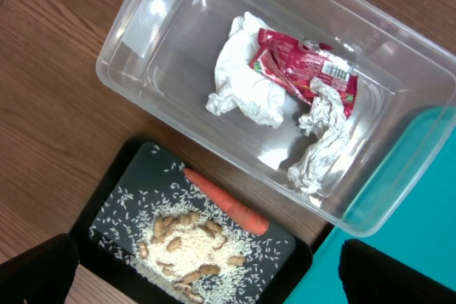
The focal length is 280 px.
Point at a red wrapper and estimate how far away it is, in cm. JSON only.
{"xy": [292, 62], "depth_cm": 30.9}
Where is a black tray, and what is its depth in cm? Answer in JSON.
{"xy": [145, 170], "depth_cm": 37.3}
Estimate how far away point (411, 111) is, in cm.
34.1
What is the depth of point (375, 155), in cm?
35.4
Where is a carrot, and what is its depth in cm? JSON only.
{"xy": [251, 221], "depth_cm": 34.4}
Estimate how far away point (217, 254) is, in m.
0.373
